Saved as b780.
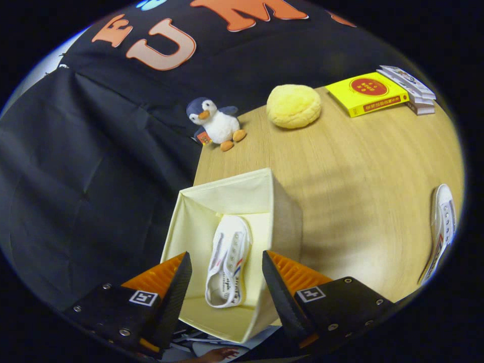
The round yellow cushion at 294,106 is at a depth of 0.365 m.
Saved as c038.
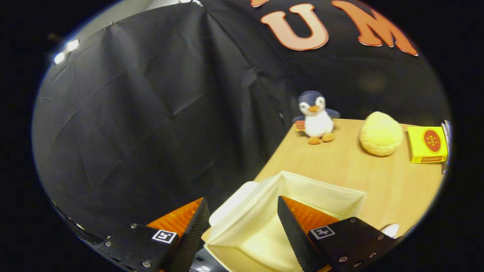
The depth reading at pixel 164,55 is 0.546 m.
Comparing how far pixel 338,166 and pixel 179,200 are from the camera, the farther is pixel 179,200.
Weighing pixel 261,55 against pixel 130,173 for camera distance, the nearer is pixel 130,173.
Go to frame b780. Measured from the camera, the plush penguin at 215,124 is 0.495 m away.
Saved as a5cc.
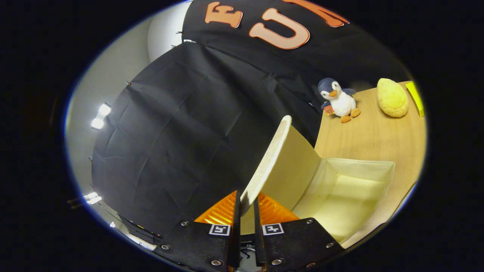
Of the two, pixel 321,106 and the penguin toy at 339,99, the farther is pixel 321,106.
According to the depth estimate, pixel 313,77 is 0.596 m from the camera.
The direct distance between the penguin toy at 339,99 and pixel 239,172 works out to 0.707 m.
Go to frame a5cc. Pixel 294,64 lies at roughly 0.579 m from the camera.
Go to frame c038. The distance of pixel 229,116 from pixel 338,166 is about 0.648 m.
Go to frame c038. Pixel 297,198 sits 0.350 m from the camera.
